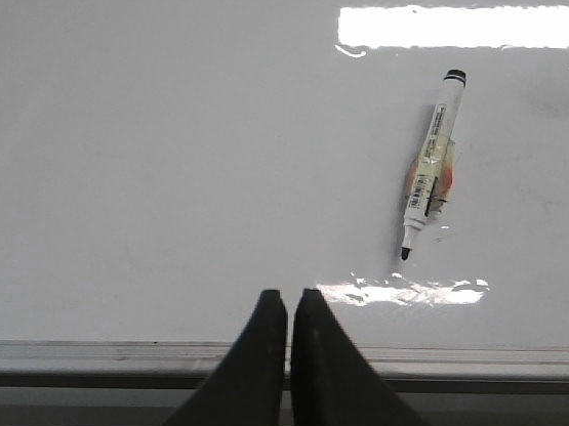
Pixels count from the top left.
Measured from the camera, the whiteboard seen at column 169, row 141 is 14.1in away.
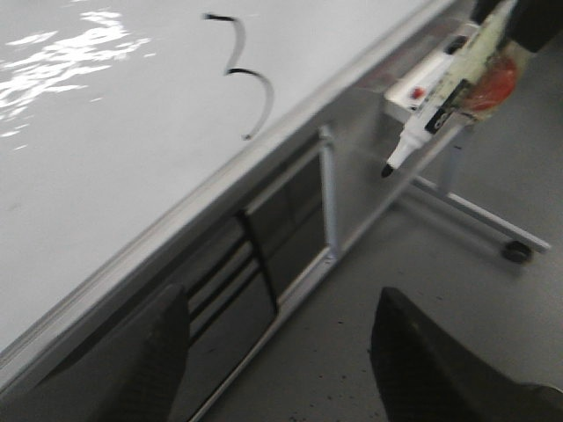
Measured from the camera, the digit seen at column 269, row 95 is 14.4in away.
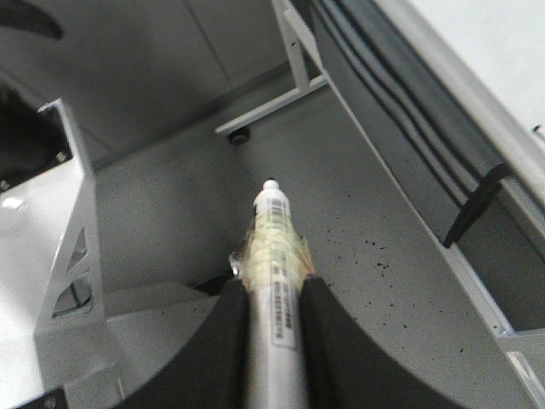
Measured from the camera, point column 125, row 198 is 49.4in away.
